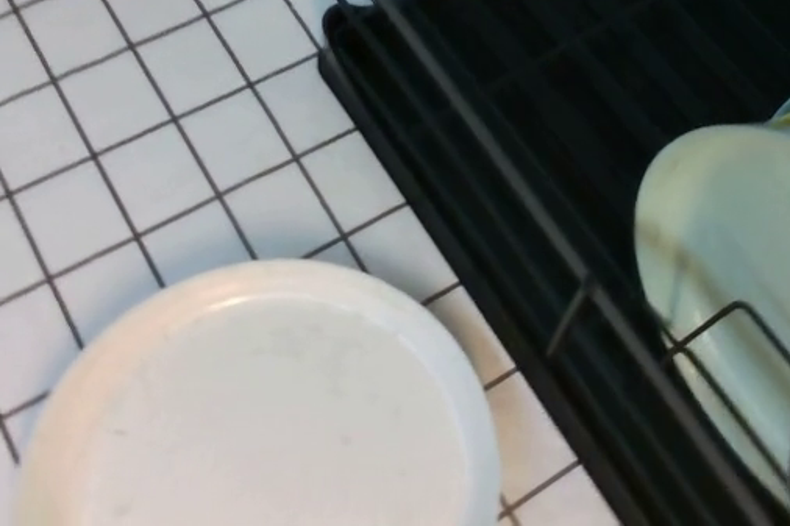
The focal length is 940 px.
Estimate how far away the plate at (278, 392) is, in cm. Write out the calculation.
Actual size ≈ 16.6 cm
Edges: (53, 393), (483, 393)
Apparent size = 483 - 53 = 430 px
Distance from the camera = focal length * actual size / apparent size = 940 * 16.6 / 430 = 36.3 cm
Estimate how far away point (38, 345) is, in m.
0.38
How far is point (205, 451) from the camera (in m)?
0.37
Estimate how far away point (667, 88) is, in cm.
47.5
